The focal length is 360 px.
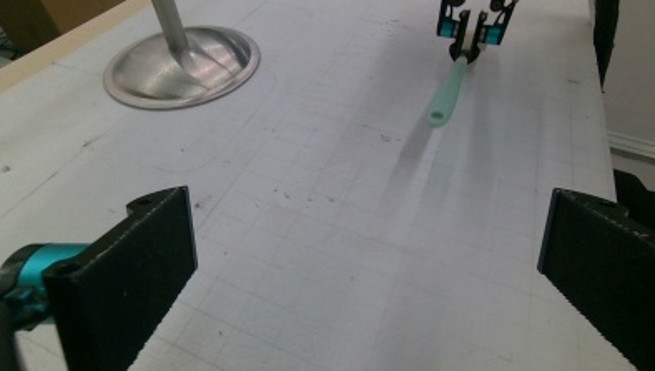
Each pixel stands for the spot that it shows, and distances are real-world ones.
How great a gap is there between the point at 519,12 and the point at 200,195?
1.389 feet

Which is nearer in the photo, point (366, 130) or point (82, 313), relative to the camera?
point (82, 313)

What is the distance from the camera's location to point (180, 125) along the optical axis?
294 mm

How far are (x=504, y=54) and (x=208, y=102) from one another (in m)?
0.295

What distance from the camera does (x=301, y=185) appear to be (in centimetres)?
25.2

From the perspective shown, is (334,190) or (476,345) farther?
(334,190)

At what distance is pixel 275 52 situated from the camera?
367mm

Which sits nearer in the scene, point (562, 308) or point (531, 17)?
point (562, 308)

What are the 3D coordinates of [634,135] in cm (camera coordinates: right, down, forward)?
(102.1, -16.6, 117.9)

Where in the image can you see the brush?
[446, 98]

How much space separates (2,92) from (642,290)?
0.453 metres

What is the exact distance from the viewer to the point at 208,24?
40.9 cm

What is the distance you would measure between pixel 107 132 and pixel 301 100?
16.0 centimetres

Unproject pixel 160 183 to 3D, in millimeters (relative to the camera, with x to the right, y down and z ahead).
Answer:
(-117, -1, 254)

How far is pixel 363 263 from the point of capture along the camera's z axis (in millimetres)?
212

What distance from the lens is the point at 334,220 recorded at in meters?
0.232

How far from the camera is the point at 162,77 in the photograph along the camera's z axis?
0.334m

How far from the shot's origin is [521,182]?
0.824ft
